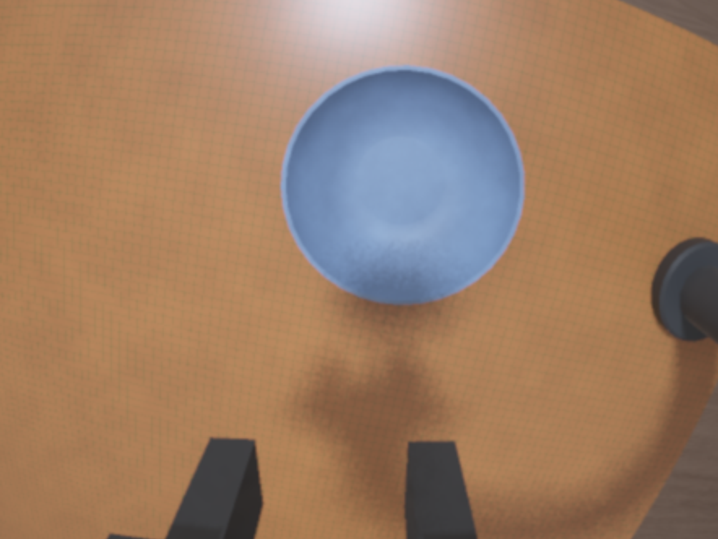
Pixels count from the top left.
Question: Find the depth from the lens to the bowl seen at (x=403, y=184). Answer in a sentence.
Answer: Seen from the camera, the bowl seen at (x=403, y=184) lies at a depth of 0.383 meters.

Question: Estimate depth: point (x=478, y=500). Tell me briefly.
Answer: Point (x=478, y=500) sits 0.471 meters from the camera.

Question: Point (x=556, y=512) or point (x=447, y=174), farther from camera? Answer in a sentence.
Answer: Between point (x=556, y=512) and point (x=447, y=174), the more distant from the lens is point (x=556, y=512).

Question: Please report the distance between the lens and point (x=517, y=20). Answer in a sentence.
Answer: In this image, the depth of point (x=517, y=20) is roughly 0.348 meters.

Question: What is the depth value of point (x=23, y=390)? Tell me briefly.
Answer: The depth of point (x=23, y=390) is 0.449 meters.

